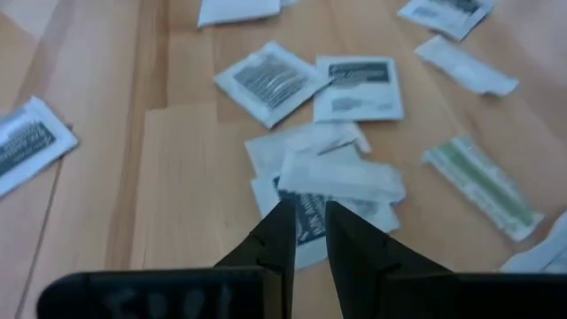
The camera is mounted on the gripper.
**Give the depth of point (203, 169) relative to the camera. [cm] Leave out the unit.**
15.0

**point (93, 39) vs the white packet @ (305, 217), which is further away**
point (93, 39)

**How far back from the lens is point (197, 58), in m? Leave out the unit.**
0.196

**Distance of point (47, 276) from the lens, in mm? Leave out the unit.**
125

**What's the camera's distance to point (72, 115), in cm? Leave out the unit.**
17.4

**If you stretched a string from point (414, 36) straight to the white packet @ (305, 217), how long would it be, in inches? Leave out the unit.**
6.0

